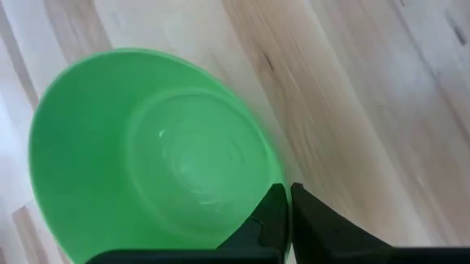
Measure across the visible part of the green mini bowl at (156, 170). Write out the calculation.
Real span ~ 11.7 cm
Edges: (30, 166), (265, 135)
Span in pixels = sqrt((265 - 30)**2 + (166 - 135)**2) = 237 px
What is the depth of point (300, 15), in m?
0.141
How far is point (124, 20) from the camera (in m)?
0.181
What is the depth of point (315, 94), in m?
0.141
